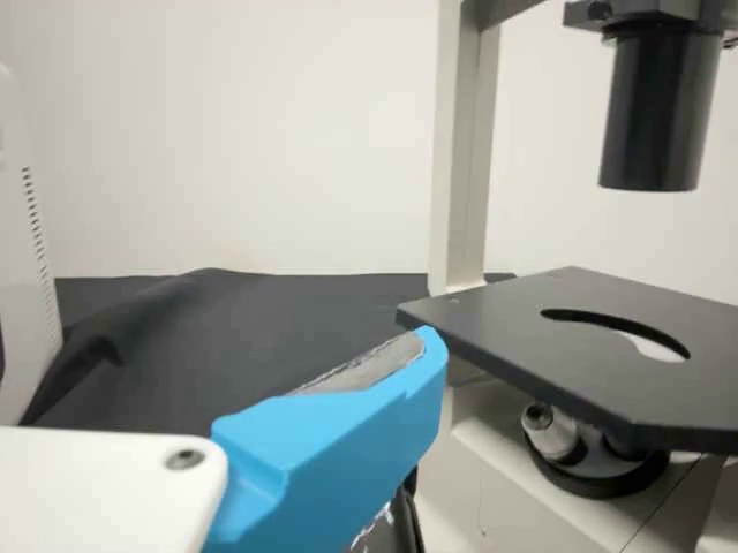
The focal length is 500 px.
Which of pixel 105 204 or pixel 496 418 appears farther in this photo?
pixel 105 204

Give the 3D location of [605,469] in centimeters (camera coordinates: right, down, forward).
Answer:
(13.1, 10.8, 28.2)

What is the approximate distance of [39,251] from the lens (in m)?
0.608

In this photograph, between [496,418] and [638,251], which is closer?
[496,418]

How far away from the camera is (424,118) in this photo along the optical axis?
1.073 metres

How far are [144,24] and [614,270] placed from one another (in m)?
1.109

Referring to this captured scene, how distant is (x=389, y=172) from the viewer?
3.633 feet

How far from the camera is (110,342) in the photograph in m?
0.712

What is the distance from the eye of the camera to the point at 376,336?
833 millimetres

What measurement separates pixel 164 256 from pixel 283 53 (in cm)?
54.9

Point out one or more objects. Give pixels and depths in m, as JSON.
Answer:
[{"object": "black stage", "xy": [577, 334], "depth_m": 0.289}]

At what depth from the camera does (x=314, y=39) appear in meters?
1.035

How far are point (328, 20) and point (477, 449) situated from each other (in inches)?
37.13

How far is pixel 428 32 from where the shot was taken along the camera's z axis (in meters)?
1.023

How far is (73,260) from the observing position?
4.075ft

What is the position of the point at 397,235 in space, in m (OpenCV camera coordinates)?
(0.064, -0.093, 1.159)

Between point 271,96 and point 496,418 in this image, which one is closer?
point 496,418

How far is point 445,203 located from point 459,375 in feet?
0.447
